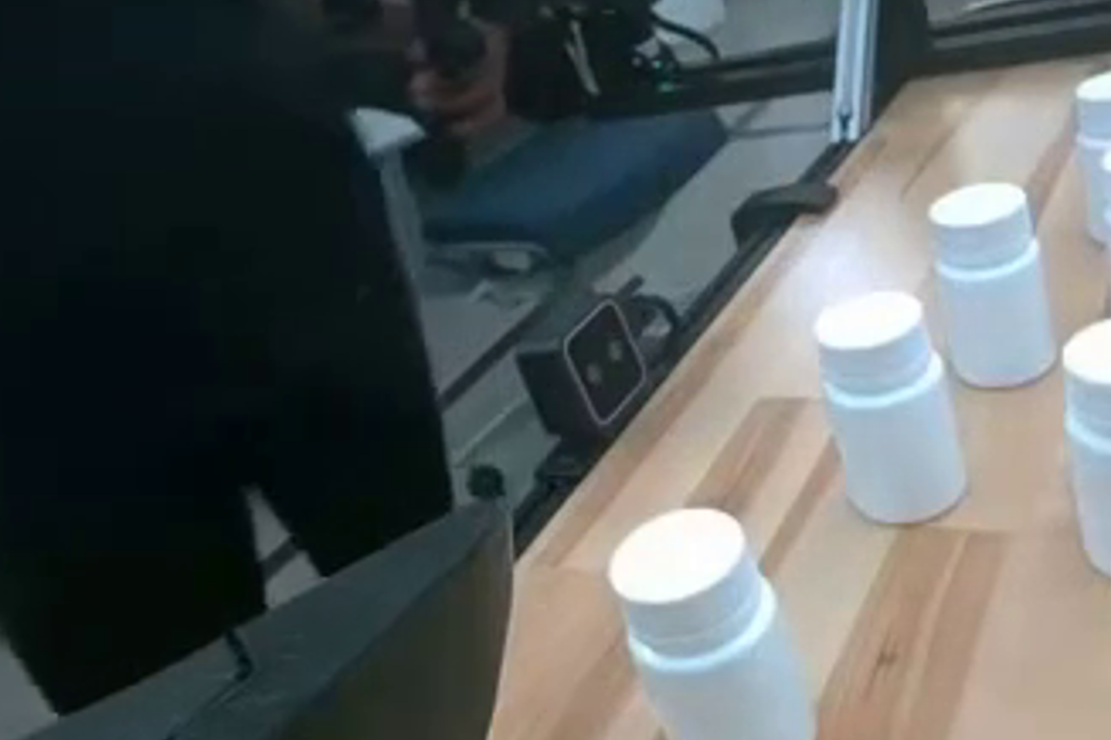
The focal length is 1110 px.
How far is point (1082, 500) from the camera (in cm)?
31.6
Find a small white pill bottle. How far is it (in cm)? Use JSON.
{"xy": [1000, 341], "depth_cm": 41.3}
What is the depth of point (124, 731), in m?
0.062
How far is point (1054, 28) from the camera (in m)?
0.743
